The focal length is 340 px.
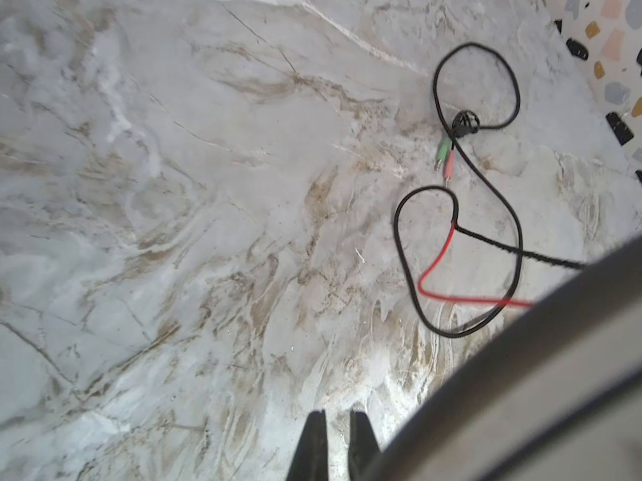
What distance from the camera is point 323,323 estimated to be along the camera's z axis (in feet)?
1.081

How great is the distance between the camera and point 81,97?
0.317 metres

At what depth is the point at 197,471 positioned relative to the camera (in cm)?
28.0

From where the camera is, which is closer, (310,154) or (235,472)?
(235,472)

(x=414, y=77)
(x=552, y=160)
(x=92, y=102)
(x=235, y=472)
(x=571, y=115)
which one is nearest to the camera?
(x=235, y=472)

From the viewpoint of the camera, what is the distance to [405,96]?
41.3 centimetres

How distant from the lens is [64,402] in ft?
0.882

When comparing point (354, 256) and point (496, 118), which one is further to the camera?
point (496, 118)

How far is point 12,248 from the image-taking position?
28.1cm

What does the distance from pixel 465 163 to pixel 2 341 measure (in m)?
0.472

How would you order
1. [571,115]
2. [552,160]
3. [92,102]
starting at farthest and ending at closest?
[571,115] > [552,160] > [92,102]

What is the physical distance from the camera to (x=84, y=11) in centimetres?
33.4

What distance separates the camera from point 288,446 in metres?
0.300

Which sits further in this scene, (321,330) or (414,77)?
(414,77)

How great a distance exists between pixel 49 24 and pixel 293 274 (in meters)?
0.305

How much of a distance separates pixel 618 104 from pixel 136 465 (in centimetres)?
80.2

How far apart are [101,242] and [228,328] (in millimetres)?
125

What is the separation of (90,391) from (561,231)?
21.36 inches

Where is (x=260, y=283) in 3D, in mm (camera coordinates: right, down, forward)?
(-56, 38, 323)

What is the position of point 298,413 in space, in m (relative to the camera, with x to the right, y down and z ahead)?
(-0.019, 0.147, 0.307)

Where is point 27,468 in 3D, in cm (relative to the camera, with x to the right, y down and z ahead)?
(-20.9, 15.2, 25.6)

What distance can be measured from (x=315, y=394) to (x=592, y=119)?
56.3 centimetres

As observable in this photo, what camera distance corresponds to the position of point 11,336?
269 millimetres
